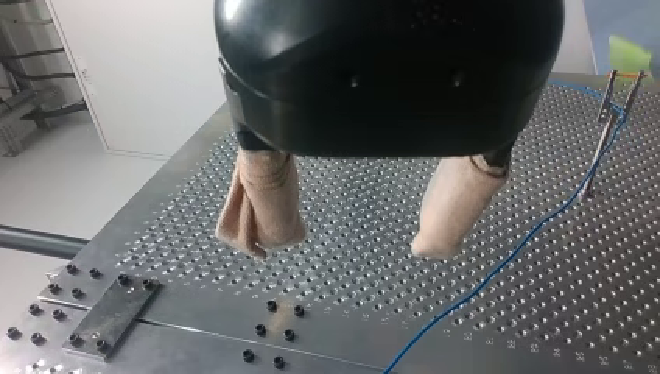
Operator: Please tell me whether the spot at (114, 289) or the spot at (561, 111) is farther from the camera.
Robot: the spot at (561, 111)
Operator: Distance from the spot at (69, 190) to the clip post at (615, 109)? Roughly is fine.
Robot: 79 in
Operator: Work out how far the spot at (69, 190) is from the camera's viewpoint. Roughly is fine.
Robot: 77 in
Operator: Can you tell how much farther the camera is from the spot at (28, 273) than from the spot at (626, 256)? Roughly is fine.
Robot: 44 in
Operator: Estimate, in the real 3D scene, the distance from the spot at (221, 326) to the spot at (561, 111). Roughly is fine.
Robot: 26 in
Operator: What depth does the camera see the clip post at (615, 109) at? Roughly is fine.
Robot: 21 in
